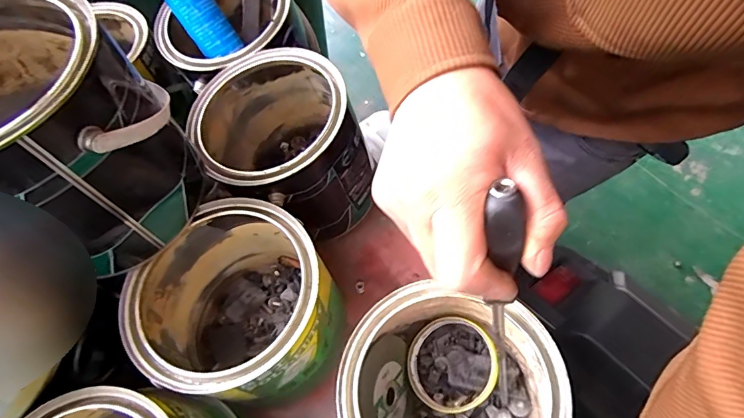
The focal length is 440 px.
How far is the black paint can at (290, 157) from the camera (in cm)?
48.5
